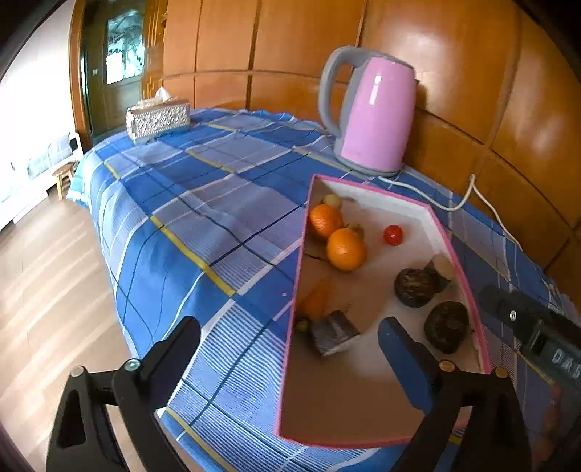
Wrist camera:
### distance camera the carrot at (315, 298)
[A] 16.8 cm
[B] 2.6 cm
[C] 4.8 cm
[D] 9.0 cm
[A] 16.8 cm

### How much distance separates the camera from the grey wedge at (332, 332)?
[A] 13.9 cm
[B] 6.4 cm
[A] 13.9 cm

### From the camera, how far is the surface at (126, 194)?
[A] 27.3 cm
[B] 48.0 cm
[A] 27.3 cm

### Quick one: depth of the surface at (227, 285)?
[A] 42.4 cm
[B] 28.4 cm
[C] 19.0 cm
[C] 19.0 cm

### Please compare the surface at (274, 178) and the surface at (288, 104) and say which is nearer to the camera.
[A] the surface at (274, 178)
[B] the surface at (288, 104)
[A] the surface at (274, 178)

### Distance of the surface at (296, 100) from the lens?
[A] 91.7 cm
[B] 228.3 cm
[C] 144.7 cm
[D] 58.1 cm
[D] 58.1 cm

